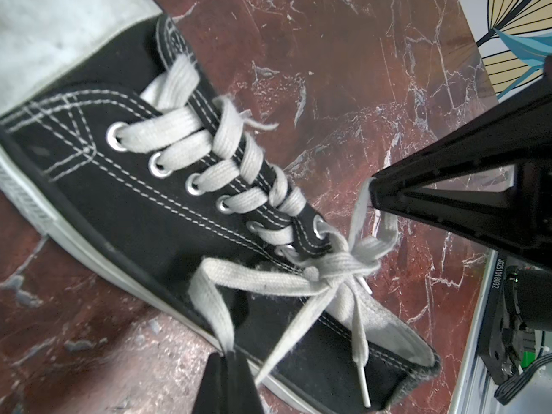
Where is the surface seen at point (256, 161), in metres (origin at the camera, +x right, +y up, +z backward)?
(-0.008, 0.017, -0.110)

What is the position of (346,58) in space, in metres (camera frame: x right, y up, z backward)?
(0.058, 0.119, -0.255)

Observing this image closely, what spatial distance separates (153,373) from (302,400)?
0.07 meters

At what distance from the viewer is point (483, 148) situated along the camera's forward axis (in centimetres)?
13.3

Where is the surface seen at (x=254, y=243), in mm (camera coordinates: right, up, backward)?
(-11, -15, -131)

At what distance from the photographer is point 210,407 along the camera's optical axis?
2.69 inches

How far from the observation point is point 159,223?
4.14 inches

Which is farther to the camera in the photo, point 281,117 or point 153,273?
point 281,117

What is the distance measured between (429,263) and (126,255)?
0.28m

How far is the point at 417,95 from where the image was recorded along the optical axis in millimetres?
331

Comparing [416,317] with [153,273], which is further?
[416,317]

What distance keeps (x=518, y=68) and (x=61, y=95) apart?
66.1 centimetres

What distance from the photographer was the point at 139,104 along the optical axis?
9.3 centimetres

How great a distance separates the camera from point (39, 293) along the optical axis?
0.10 m

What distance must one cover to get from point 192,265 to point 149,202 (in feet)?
0.10

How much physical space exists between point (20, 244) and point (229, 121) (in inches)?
3.62

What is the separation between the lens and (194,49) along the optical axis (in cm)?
15.5

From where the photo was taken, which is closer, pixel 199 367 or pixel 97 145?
pixel 97 145

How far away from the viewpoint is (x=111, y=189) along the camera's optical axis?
9.3 centimetres

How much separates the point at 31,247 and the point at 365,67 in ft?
0.92

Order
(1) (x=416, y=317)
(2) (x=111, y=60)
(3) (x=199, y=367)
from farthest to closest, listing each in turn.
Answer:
(1) (x=416, y=317)
(3) (x=199, y=367)
(2) (x=111, y=60)

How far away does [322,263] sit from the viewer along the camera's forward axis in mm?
126

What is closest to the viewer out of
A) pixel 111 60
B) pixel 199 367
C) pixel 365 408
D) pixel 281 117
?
pixel 111 60
